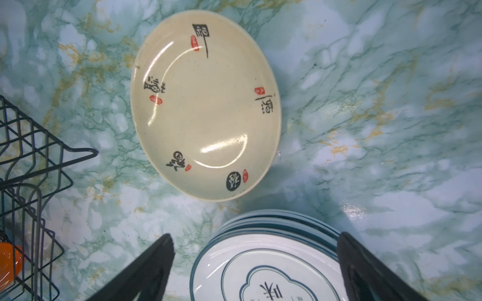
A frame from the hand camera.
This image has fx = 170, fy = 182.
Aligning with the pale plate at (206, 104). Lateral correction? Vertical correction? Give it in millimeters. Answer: Correction is 44 millimetres to the left and 48 millimetres up.
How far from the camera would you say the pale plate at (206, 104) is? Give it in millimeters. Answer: The camera is 163 millimetres from the pale plate at (206, 104).
